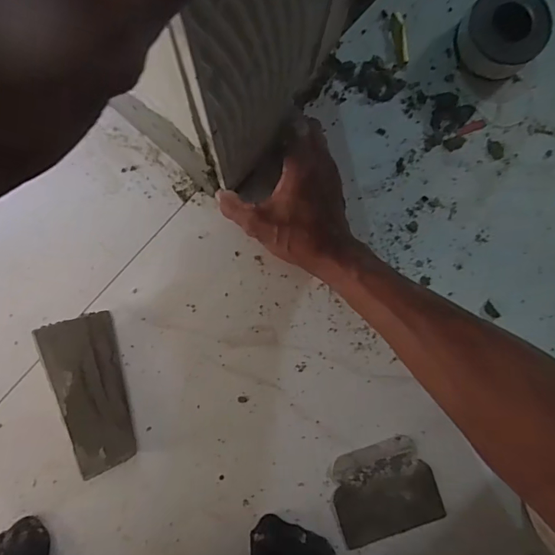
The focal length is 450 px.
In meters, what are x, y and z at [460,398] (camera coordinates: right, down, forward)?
(0.130, 0.086, 0.324)

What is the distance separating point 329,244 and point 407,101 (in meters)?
0.219

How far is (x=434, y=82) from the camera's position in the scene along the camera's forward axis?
0.505 m

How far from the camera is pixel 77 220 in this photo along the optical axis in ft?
1.561

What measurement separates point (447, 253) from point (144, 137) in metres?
0.354

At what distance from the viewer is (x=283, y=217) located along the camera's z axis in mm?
416

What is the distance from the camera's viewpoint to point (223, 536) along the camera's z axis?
1.537 ft

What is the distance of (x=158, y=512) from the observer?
0.470m

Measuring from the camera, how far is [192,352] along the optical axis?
480 millimetres

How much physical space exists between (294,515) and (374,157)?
398 mm

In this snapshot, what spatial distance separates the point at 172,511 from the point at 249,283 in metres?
0.258

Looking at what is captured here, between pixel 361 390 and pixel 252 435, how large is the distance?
12.7cm

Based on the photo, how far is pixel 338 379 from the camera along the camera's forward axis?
487 millimetres

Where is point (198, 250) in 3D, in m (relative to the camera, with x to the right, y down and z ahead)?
(-0.086, -0.029, 0.482)

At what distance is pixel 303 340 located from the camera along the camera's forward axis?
1.593ft

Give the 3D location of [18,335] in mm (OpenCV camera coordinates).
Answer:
(-279, 62, 468)

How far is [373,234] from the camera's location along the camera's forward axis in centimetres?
49.6

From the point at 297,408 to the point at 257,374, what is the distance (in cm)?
5.7
